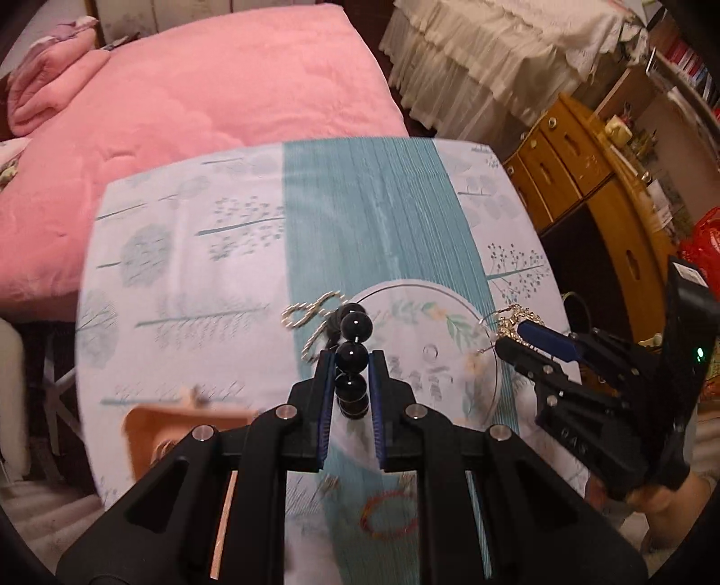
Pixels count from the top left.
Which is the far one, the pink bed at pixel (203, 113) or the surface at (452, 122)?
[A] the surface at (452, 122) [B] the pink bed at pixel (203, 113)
A
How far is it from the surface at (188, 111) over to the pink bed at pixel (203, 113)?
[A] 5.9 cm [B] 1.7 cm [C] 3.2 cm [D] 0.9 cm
A
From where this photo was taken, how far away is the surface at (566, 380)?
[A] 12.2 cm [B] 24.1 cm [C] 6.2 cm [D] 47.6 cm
A
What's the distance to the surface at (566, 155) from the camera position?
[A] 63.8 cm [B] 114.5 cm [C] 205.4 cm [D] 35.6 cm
A
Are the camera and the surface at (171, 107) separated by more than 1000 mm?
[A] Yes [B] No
B
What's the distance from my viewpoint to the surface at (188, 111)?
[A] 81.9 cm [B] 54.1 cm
B
